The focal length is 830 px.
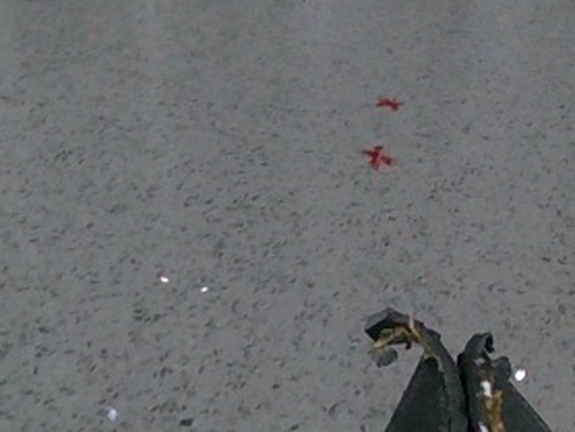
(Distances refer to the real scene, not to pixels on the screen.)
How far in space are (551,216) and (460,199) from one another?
0.117ft

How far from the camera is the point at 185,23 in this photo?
0.46 m

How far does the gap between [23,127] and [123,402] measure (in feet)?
0.55

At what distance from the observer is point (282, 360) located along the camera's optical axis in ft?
0.82

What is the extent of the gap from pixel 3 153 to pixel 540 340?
0.22 meters

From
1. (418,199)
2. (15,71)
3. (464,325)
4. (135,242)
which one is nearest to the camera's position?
(464,325)

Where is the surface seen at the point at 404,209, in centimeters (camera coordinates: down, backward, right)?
(-0.2, -31.4, 4.5)

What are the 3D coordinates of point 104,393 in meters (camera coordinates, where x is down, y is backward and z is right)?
(0.050, -0.241, -0.051)

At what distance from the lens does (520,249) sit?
0.967 ft

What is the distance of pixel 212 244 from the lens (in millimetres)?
297

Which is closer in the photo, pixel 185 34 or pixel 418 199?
pixel 418 199

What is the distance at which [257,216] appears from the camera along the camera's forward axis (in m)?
0.31

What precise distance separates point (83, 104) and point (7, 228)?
3.69 inches

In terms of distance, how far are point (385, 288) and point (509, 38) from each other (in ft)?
0.75

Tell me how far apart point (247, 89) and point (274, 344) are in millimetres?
170

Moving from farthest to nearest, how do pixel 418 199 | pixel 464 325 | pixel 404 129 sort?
pixel 404 129
pixel 418 199
pixel 464 325

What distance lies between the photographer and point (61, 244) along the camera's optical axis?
297 millimetres

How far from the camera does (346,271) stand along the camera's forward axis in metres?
0.28

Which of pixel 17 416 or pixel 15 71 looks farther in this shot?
pixel 15 71

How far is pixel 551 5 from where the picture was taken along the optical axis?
493 millimetres

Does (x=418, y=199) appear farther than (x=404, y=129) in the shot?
No

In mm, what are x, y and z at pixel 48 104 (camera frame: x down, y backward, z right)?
(-50, -380, -106)

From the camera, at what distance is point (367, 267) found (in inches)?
11.26
